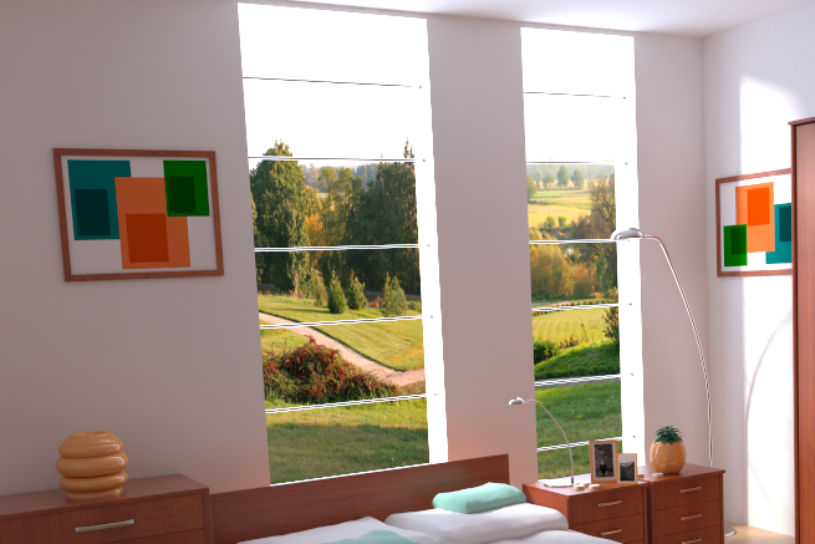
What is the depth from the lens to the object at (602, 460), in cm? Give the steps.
Edges: (603, 439), (603, 483)
Actual span across the view ≈ 20.1 cm
Span in the image = 483 - 439 = 44 px
Focal length ≈ 1100 px
Distance = focal length * actual span / span in the image = 1100 * 20.1 / 44 = 502.5 cm
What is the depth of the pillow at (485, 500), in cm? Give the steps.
Edges: (434, 508), (520, 490)
Actual span across the view ≈ 38.5 cm
Span in the image = sqrt((520 - 434)^2 + (508 - 490)^2) = 88 px
Distance = focal length * actual span / span in the image = 1100 * 38.5 / 88 = 481.2 cm
